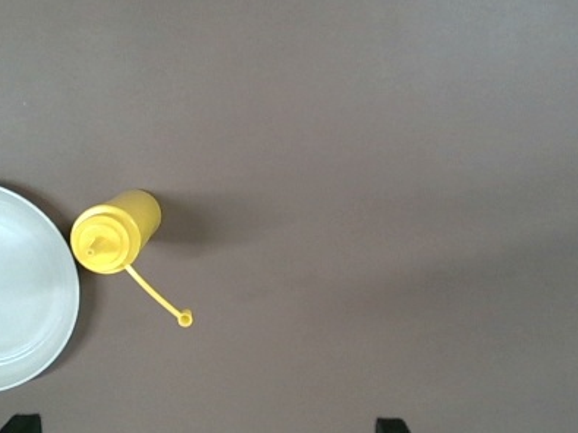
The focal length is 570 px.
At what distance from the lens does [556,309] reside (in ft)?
1.881

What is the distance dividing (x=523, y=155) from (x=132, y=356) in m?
0.417

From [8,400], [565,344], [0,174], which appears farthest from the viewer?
[565,344]

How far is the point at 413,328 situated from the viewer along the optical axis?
1.840ft

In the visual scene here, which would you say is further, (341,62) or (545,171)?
(545,171)

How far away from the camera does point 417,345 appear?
564mm

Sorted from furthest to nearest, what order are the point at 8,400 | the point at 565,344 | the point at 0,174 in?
the point at 565,344 → the point at 8,400 → the point at 0,174

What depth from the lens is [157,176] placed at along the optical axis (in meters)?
0.512

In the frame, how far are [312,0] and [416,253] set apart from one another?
0.827 feet

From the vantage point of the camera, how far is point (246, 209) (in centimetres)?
52.5

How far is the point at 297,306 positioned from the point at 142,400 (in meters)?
0.178

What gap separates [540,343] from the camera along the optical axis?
577 millimetres

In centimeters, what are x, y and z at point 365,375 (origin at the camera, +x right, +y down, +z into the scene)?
(7.4, 15.7, 56.3)

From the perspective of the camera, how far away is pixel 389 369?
0.565 meters

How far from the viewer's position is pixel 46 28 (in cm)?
48.4

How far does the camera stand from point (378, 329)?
1.828ft

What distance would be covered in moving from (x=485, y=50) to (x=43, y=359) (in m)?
0.494

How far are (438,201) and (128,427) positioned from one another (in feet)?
1.226

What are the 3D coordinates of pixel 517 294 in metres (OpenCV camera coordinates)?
(0.223, 0.077, 0.567)

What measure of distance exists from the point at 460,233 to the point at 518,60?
0.547 feet

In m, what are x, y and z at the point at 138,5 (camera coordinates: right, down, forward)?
(-0.132, -0.185, 0.489)

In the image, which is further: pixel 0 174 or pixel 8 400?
pixel 8 400
